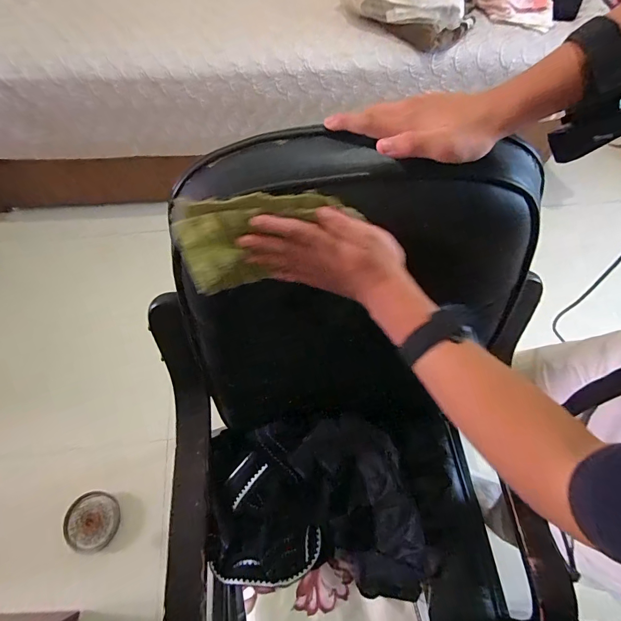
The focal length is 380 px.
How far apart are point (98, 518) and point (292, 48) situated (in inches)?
55.05

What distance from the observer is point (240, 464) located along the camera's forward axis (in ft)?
2.139

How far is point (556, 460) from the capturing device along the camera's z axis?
0.282m

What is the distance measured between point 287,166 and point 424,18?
1.002m

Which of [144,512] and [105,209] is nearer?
[144,512]

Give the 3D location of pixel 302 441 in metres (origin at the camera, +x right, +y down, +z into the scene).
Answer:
(-0.013, 0.227, 0.656)

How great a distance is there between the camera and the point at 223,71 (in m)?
1.033

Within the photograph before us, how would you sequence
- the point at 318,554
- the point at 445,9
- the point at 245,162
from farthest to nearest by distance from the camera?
the point at 445,9 → the point at 318,554 → the point at 245,162

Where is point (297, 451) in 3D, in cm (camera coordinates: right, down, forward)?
(-2.3, 24.4, 65.2)

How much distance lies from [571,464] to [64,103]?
51.55 inches

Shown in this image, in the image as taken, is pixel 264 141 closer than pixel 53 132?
Yes

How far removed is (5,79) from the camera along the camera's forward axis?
98.4cm

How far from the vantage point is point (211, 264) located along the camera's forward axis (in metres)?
0.361

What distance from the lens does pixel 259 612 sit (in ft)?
1.931

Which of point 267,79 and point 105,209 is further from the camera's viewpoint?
point 105,209

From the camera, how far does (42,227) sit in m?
1.439

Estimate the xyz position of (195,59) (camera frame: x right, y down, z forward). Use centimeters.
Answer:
(-31.2, -67.8, 102.1)

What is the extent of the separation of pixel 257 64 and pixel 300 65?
0.119m

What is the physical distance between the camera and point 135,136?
1137 millimetres

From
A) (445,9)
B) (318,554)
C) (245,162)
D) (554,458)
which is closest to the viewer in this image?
(554,458)

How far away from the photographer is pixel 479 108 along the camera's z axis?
1.028 feet

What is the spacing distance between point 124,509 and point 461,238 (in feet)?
3.706

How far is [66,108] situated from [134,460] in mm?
1011
